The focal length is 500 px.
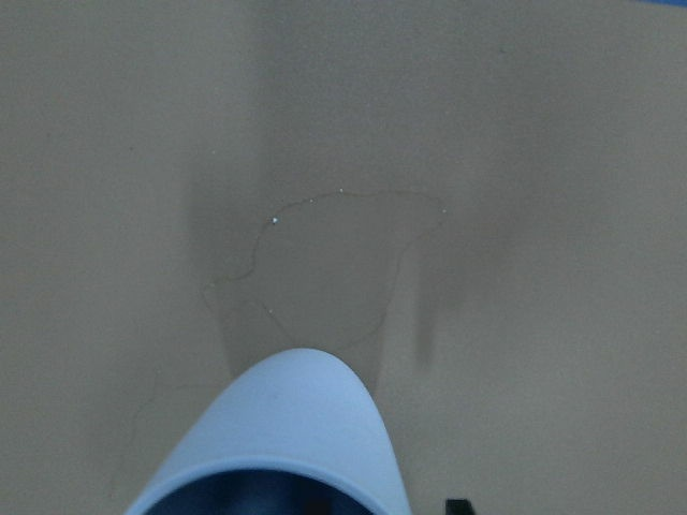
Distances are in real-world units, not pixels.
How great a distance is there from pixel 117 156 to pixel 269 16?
85 millimetres

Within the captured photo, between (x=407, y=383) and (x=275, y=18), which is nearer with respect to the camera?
(x=275, y=18)

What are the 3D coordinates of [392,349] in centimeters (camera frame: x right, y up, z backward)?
(2.2, -4.2, -22.1)

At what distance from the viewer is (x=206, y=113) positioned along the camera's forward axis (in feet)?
0.668

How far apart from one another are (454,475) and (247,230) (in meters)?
0.149

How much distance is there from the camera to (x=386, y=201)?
0.209 meters

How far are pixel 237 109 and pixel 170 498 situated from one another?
0.144m

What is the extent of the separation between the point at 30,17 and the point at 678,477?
0.349 meters

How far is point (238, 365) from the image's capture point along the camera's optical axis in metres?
0.222

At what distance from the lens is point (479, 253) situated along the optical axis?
213 mm

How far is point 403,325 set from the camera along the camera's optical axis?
0.219 meters

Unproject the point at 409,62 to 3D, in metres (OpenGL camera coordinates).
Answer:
(0.027, 0.078, -0.200)

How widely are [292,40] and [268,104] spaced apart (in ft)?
0.088

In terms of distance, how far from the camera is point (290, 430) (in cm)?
12.5

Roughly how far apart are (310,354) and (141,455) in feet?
0.319

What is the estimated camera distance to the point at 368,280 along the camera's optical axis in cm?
21.5

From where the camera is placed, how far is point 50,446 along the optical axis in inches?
9.05

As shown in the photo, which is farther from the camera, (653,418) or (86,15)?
(653,418)

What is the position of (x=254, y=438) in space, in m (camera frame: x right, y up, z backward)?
(-0.021, -0.044, -0.119)

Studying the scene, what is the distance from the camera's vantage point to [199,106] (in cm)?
20.3

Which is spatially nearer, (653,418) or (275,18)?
(275,18)
